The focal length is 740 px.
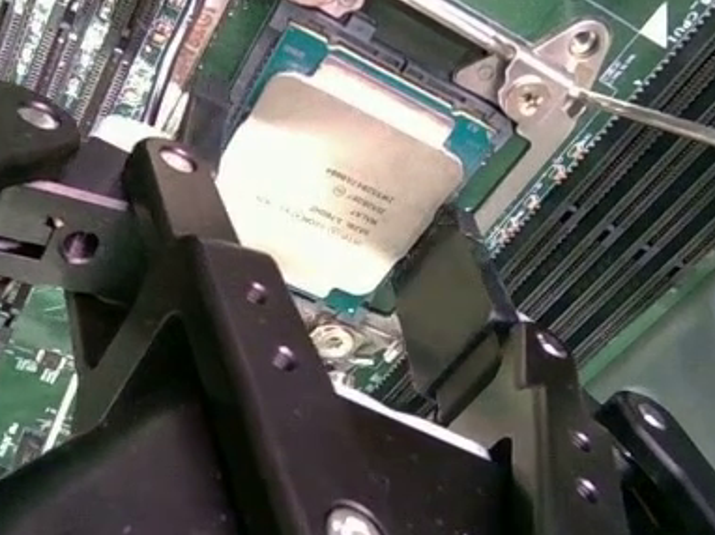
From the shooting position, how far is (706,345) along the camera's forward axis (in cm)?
17.5

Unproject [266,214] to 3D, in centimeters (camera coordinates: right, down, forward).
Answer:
(-1.8, -1.1, 14.8)

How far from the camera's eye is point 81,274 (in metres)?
0.104

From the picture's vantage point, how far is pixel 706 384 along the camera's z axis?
17.2 centimetres

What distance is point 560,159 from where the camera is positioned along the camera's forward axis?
15.5 centimetres

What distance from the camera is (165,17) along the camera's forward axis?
0.128 m

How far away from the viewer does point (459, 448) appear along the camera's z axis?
97 mm

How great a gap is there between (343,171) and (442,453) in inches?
2.61

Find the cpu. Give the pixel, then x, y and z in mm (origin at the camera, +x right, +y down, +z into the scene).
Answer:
[337,184], at (-4, -16, 145)

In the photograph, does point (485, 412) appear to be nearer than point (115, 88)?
Yes

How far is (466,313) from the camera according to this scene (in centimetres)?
13.3

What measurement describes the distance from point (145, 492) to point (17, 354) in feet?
0.429

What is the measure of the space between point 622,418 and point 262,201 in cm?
7.4

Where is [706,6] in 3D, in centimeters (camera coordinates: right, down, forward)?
(6.2, -4.7, 13.8)

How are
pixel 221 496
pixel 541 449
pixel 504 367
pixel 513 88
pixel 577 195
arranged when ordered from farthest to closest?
pixel 577 195 > pixel 513 88 > pixel 504 367 > pixel 541 449 > pixel 221 496

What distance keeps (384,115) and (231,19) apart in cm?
3.3

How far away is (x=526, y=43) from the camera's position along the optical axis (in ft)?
0.454

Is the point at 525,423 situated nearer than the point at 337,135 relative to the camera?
Yes
